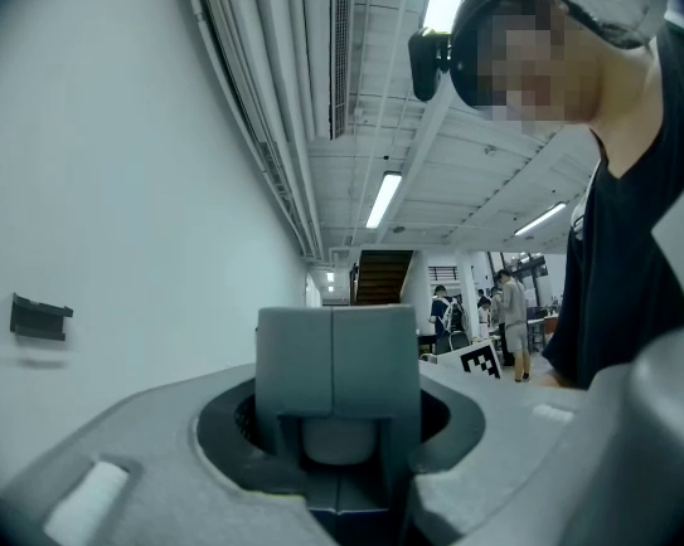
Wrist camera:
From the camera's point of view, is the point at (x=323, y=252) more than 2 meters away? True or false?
true
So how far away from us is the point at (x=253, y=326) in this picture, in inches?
66.8 inches
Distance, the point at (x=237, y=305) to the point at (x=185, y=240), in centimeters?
71.0 centimeters
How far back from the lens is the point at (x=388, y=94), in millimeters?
1210 millimeters
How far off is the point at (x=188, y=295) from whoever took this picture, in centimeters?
87.0 centimeters
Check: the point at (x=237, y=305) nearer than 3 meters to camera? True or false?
true
